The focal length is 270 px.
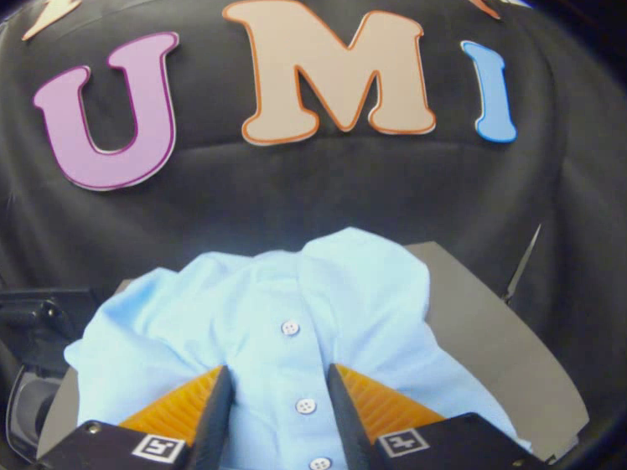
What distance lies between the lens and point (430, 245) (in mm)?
317

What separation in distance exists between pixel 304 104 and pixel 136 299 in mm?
361

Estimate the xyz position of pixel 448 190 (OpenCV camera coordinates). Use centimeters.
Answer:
(27.4, -10.7, 50.2)

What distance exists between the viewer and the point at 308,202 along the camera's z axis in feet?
1.488

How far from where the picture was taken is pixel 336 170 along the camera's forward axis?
432 mm

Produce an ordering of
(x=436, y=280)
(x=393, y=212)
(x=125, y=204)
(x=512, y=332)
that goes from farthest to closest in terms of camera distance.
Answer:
1. (x=393, y=212)
2. (x=125, y=204)
3. (x=436, y=280)
4. (x=512, y=332)

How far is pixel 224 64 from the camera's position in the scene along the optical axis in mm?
309

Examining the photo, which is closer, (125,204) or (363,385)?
(363,385)

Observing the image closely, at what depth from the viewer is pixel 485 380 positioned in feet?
0.439

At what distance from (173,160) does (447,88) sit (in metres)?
0.502

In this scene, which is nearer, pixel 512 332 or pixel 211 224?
pixel 512 332

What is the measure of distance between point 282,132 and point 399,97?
208 millimetres

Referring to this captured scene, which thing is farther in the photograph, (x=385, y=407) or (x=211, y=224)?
(x=211, y=224)

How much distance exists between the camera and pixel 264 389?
11.2 centimetres

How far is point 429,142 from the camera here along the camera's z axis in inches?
17.25

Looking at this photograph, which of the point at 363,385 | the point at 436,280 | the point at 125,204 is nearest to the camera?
the point at 363,385

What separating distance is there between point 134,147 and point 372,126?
1.245ft

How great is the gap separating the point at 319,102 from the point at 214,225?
11.35 inches

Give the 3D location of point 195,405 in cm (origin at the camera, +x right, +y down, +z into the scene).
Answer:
(-4.7, 8.0, 8.3)

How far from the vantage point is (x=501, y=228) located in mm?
598

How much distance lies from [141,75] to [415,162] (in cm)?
48.0

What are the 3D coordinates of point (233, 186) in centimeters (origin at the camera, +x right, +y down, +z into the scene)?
(-12.5, -9.1, 41.7)

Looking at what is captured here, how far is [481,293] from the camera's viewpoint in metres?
0.219
